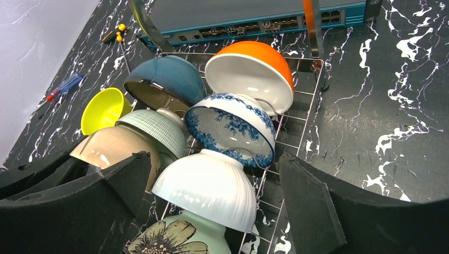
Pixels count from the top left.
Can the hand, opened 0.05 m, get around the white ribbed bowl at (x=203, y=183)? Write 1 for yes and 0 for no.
0
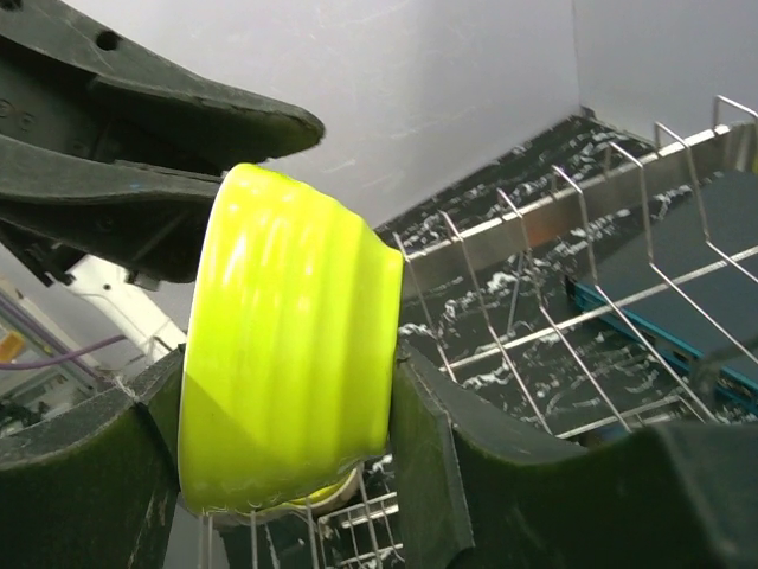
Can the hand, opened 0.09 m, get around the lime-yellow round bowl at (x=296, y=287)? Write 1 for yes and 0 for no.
1
